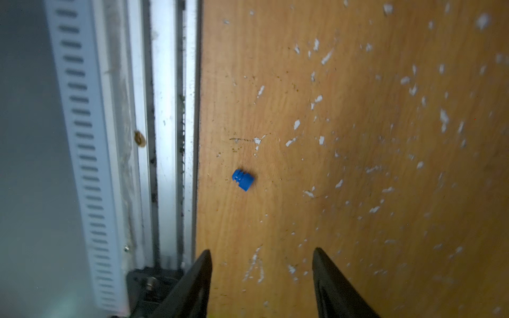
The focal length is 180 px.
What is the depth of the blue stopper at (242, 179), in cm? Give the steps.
Actual span ≈ 2.2 cm
Edges: (233, 173), (250, 185)
Apparent span = √((250 - 233)² + (185 - 173)²) = 21 px
Distance from the camera = focal length × actual span / apparent span = 180 × 2.2 / 21 = 18.9 cm
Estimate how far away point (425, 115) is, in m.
0.17
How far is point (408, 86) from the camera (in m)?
0.16
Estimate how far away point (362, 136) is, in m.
0.18
